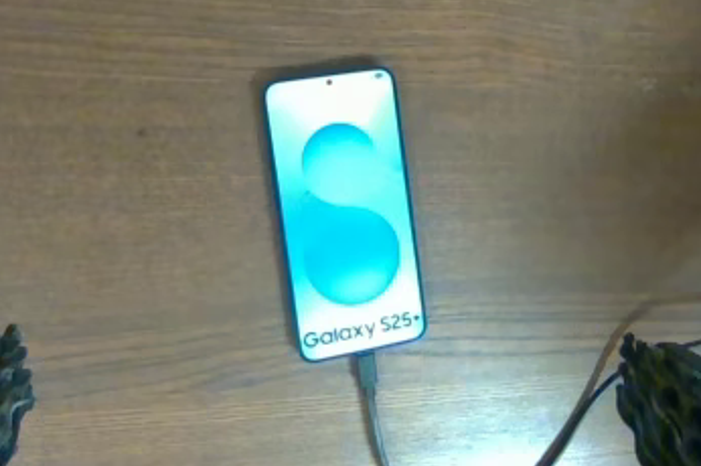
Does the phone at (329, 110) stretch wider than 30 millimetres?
Yep.
